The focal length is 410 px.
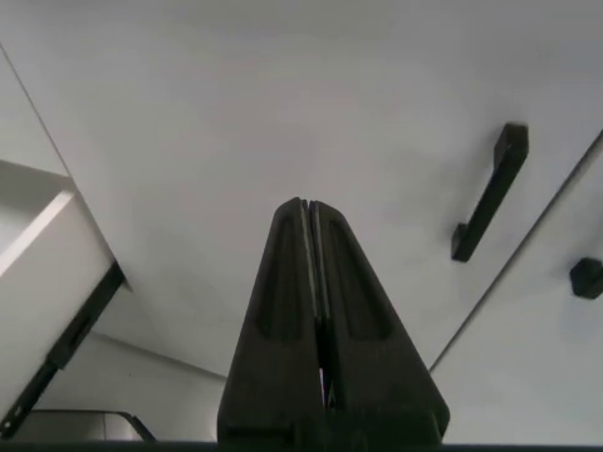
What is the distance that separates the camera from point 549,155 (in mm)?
230

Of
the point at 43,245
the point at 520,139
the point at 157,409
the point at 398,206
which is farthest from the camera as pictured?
the point at 157,409

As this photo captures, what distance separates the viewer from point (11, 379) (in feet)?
1.334

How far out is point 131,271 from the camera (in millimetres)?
516

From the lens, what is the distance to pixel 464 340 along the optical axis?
39.3 cm

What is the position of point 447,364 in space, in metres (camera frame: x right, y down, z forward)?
(0.153, 0.147, 0.439)

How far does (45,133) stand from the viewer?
346 millimetres

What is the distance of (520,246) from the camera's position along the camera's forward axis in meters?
0.287

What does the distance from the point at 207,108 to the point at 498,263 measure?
0.233m

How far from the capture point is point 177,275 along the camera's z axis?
484 mm

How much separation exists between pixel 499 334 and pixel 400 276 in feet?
0.346

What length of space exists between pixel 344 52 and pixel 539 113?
0.345 feet

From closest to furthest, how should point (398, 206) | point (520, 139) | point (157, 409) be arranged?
point (520, 139), point (398, 206), point (157, 409)

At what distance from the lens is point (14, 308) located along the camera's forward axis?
38.9 centimetres

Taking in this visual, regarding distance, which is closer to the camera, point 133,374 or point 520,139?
point 520,139

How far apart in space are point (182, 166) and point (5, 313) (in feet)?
0.789

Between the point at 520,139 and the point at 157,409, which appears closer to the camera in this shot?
the point at 520,139

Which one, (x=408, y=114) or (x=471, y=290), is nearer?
(x=408, y=114)

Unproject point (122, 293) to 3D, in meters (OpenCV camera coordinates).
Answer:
(-0.261, 0.098, 0.579)

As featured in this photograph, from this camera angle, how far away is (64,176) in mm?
391

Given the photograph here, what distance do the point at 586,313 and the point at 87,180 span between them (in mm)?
440

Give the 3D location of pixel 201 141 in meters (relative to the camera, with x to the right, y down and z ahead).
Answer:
(-0.075, -0.063, 0.300)

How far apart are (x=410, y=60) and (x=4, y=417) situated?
506mm
